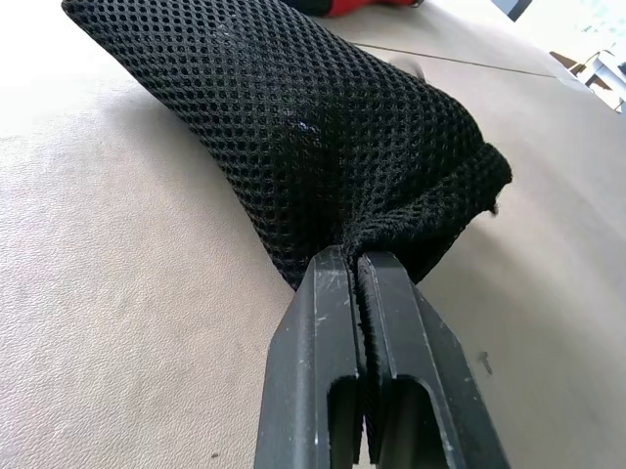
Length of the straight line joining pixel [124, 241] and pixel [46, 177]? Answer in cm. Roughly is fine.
3

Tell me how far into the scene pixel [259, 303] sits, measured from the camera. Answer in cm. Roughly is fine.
12

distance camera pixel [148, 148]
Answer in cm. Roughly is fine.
14

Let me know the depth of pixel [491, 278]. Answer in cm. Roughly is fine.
19

